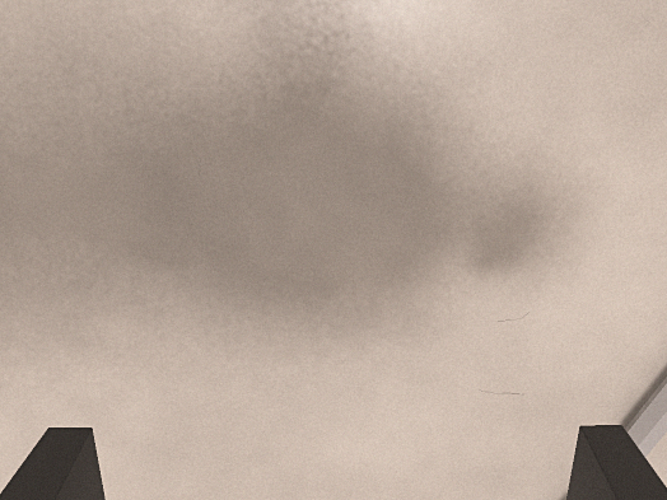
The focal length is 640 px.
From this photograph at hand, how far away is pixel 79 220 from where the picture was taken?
15.9 cm

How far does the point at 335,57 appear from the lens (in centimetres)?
14.1

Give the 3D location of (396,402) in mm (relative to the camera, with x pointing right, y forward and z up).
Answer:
(18, 187, -44)

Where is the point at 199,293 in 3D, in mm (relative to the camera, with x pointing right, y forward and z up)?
(-35, 169, -11)

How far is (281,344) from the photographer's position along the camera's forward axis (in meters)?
0.18

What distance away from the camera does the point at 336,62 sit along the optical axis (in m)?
0.14

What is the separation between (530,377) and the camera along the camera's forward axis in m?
0.18

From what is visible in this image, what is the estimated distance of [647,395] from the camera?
0.19m

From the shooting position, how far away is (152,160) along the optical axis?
0.15m

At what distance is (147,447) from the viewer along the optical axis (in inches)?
7.62

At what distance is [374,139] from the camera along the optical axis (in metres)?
0.15

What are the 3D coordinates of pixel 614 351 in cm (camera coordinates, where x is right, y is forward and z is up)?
(7.9, 17.9, -2.9)
